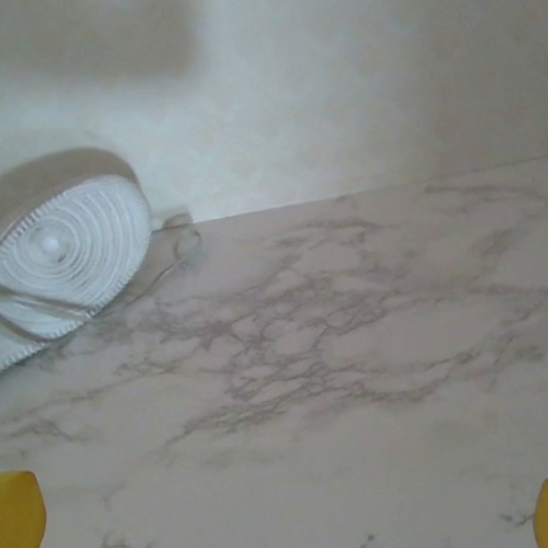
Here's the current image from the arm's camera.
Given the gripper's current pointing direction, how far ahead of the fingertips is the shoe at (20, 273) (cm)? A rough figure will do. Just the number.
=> 29
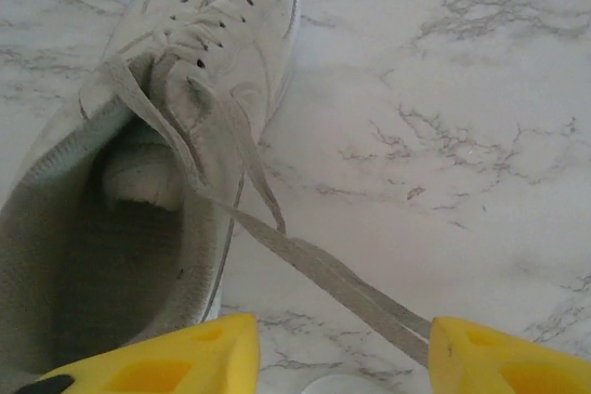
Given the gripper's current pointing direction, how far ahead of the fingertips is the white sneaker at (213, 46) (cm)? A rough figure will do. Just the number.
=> 11
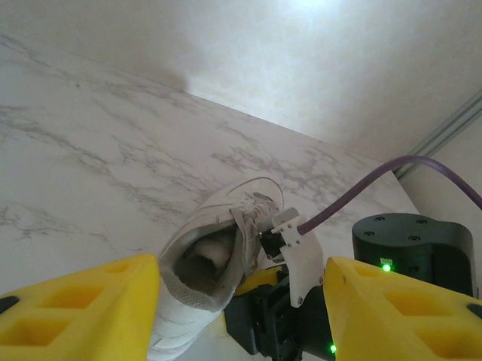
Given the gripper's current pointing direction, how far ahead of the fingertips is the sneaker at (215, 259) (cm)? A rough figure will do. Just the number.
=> 14
